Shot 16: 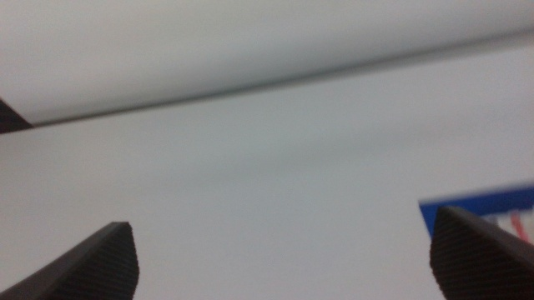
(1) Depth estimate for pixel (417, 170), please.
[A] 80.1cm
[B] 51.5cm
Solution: [B] 51.5cm
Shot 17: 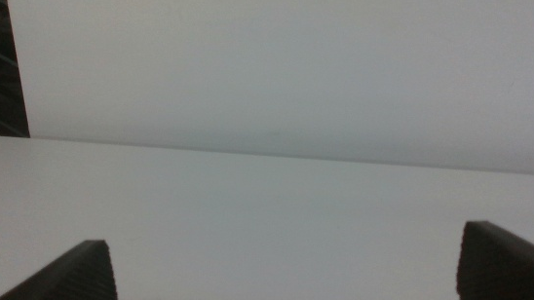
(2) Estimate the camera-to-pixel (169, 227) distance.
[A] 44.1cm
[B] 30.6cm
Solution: [A] 44.1cm
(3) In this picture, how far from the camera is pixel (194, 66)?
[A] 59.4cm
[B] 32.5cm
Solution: [A] 59.4cm
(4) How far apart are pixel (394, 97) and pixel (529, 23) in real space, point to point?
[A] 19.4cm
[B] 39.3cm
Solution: [A] 19.4cm
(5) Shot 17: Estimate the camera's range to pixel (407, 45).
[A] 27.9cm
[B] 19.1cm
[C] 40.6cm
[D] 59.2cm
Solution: [D] 59.2cm
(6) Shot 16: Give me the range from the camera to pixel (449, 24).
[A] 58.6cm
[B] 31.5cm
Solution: [A] 58.6cm
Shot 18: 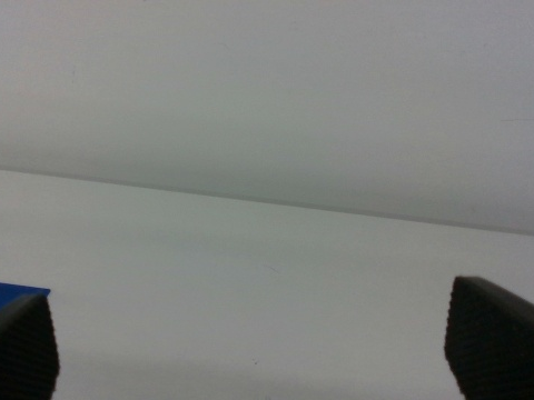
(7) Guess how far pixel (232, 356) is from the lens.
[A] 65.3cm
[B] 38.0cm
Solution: [B] 38.0cm
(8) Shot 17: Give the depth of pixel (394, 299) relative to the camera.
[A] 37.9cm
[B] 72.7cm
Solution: [A] 37.9cm
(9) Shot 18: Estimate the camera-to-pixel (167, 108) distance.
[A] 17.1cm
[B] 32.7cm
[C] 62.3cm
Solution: [C] 62.3cm
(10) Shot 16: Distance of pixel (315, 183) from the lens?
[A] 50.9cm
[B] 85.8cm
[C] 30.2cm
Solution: [A] 50.9cm
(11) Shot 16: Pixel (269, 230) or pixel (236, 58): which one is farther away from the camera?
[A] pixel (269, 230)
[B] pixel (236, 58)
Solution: [B] pixel (236, 58)
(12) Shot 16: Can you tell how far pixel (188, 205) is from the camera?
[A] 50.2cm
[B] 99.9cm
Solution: [A] 50.2cm
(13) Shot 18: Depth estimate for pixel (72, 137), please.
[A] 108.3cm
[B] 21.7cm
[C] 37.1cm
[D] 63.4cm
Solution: [D] 63.4cm
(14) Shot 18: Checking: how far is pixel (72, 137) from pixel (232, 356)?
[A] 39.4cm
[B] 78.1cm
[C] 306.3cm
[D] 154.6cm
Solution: [A] 39.4cm
